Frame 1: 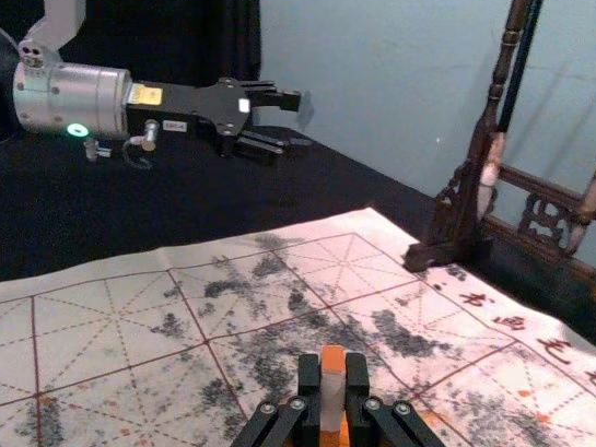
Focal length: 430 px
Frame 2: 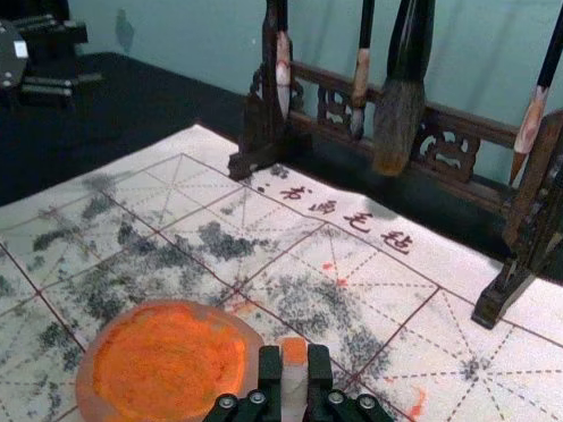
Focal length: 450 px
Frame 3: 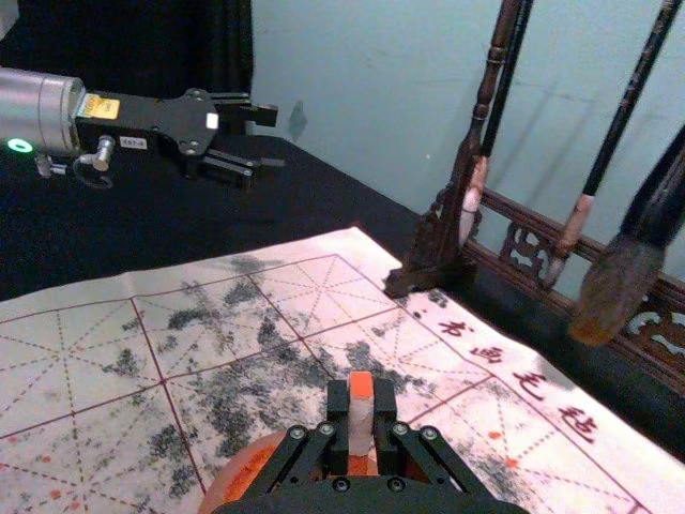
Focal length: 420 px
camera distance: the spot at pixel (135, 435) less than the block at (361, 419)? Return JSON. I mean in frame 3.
{"value": false}

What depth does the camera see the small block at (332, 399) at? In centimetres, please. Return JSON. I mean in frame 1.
{"value_cm": 14.4}

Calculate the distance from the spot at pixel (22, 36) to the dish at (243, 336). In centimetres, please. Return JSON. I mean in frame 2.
{"value_cm": 31.6}

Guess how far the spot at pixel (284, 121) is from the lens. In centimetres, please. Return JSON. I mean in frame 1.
{"value_cm": 89.5}

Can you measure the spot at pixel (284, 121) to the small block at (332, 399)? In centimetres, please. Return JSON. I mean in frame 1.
{"value_cm": 79.9}

